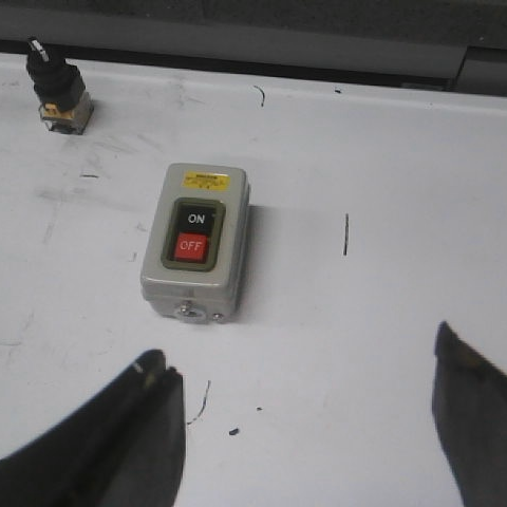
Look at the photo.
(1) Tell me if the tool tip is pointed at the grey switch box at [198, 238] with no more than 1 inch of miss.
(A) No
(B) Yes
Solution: A
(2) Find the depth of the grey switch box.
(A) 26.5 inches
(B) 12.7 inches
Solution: B
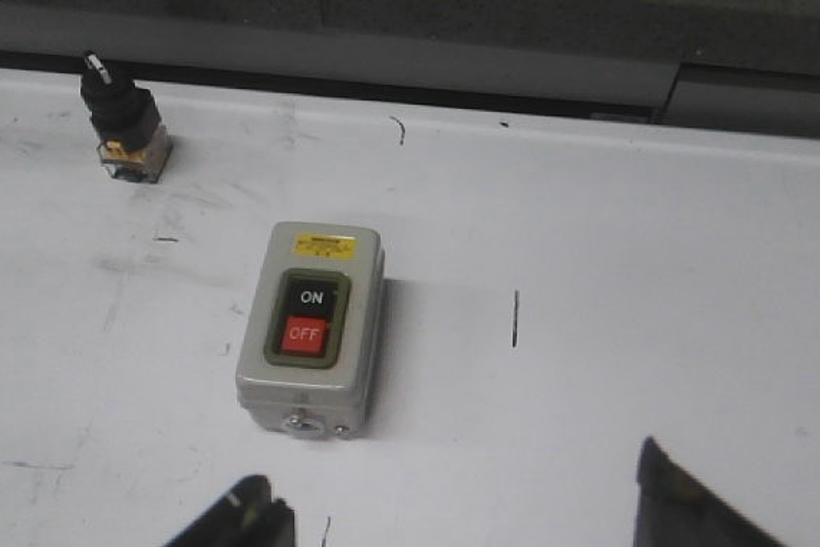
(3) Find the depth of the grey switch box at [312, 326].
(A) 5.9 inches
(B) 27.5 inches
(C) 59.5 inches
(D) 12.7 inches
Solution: D
